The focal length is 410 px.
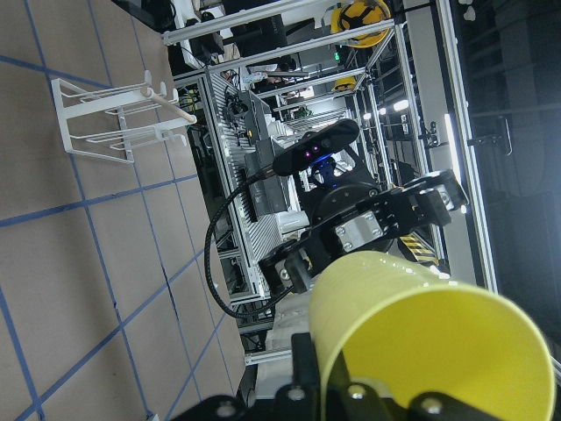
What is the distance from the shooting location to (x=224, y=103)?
219.2cm

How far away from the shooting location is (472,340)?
0.548ft

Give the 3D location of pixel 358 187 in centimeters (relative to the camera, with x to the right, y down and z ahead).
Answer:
(6.2, -2.0, 33.4)

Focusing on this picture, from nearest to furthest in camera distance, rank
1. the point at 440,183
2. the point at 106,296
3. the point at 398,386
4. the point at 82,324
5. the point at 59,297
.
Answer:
the point at 398,386
the point at 440,183
the point at 59,297
the point at 82,324
the point at 106,296

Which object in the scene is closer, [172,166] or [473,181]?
[172,166]

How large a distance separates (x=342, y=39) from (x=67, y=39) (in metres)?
1.34

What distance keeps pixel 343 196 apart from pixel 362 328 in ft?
0.52

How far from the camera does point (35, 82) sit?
2.219ft

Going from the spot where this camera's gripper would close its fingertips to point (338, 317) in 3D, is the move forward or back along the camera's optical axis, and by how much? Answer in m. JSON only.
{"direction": "back", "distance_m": 0.022}

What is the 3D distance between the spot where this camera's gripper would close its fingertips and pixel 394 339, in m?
0.05

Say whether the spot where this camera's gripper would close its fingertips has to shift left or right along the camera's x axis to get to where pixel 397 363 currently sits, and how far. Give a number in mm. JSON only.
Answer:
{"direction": "right", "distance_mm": 42}

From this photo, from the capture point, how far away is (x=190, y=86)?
206.9 centimetres

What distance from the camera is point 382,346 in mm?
191

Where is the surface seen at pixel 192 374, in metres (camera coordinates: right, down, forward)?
(-0.233, 0.417, 1.046)

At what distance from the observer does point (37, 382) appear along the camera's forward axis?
21.63 inches

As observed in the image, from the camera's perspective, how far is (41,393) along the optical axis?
1.812ft

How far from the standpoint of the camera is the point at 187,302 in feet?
3.65

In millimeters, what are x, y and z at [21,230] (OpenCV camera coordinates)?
(-373, 26, 579)

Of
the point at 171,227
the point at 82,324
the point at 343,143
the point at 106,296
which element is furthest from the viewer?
the point at 171,227

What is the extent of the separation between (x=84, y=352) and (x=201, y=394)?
19.74 inches

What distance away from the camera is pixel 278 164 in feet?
1.19

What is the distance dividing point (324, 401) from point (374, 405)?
0.71 inches

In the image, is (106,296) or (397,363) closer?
(397,363)

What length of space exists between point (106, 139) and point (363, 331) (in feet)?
2.54

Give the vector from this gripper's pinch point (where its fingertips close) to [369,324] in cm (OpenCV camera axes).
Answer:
(2.8, -0.5, 3.1)

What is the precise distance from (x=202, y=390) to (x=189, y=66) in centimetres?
148.7

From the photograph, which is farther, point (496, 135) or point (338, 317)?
point (496, 135)
